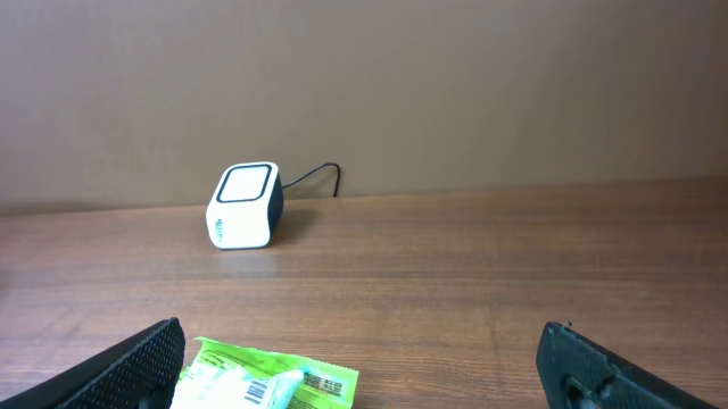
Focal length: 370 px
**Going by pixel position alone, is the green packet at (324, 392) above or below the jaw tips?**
In the frame, the green packet at (324, 392) is below the jaw tips.

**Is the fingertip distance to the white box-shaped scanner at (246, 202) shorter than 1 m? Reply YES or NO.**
YES.

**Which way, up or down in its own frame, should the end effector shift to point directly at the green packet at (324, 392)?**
It's down in the gripper's frame.

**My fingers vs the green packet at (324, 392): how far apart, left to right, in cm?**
Should be 2.7 cm left.

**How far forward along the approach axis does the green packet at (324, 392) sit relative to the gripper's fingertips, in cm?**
11.3 cm in the pointing direction.

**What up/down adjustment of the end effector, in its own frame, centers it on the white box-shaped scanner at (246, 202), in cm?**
Go 13.7 cm down.

